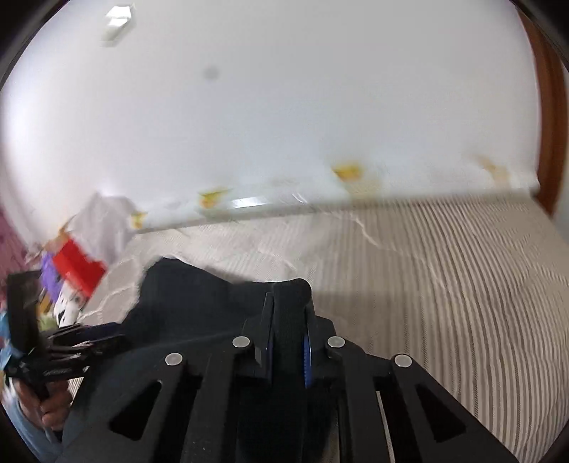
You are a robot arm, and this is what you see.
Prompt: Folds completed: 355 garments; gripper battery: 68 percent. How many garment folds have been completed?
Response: 355 garments have been folded.

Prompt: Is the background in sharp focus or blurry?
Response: The background is blurry.

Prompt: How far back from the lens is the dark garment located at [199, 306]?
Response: 9 inches

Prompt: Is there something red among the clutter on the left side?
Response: Yes, there is a red object among the clutter on the left.

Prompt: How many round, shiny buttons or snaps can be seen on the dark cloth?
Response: Four

